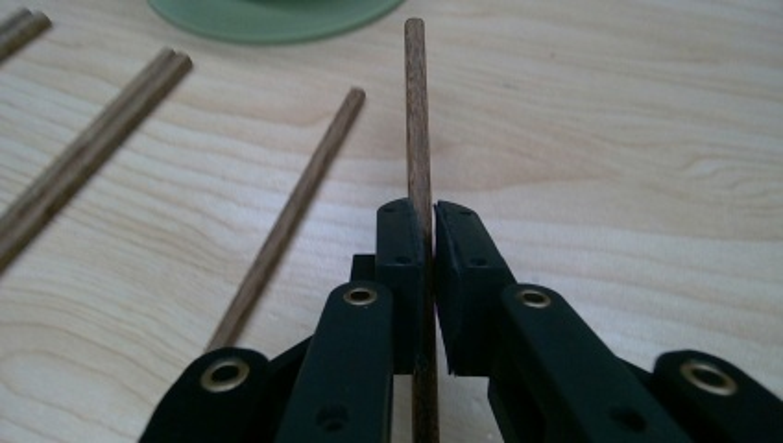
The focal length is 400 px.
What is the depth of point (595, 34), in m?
0.21
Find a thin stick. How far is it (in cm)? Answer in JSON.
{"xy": [259, 274], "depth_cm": 13.3}
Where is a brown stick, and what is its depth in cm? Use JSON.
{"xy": [47, 196], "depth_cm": 14.4}
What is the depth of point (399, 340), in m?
0.08
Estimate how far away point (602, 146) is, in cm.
16.8
